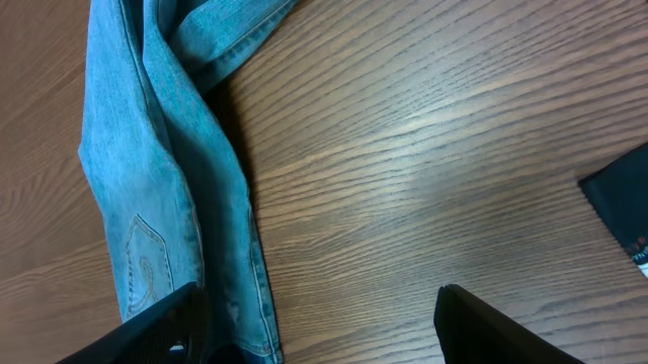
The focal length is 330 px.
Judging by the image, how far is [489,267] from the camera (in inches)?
9.84

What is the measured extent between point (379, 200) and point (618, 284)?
171 millimetres

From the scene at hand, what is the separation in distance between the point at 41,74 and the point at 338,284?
18.66 inches

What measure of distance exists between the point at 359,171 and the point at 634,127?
0.604 ft

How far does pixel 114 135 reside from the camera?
0.304m

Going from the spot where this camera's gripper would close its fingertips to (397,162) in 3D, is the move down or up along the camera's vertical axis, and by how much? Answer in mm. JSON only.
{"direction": "up", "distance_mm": 50}

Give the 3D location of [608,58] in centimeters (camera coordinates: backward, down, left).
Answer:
(-20.9, -7.9, -18.4)

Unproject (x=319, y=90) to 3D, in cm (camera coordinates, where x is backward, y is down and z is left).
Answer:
(-28.6, -7.9, 0.1)

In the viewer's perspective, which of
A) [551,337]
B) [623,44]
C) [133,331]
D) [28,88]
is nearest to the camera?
[133,331]

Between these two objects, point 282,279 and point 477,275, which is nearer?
point 477,275

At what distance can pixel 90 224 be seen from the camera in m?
0.427

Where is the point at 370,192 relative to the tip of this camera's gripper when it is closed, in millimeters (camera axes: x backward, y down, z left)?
(-185, -25, -42)

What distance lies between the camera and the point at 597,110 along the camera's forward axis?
0.702 feet

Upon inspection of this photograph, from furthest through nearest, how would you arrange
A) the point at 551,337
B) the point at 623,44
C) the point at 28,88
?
1. the point at 28,88
2. the point at 551,337
3. the point at 623,44

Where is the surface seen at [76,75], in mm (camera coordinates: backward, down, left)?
(-406, -132, 306)

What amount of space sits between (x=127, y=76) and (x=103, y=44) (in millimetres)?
46

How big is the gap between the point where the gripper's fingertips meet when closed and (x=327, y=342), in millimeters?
247

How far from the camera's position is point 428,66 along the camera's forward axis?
0.250 m

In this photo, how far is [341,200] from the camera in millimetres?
290

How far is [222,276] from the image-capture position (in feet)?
1.059

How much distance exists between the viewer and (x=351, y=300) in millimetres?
297

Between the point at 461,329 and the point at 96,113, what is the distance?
0.357 metres

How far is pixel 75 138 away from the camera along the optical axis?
420 millimetres

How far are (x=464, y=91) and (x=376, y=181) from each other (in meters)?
0.096

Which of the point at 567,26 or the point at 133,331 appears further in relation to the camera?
the point at 567,26

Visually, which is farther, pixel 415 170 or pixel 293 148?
pixel 293 148

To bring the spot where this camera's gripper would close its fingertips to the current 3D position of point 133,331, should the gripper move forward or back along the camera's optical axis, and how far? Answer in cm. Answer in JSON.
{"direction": "back", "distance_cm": 3.1}
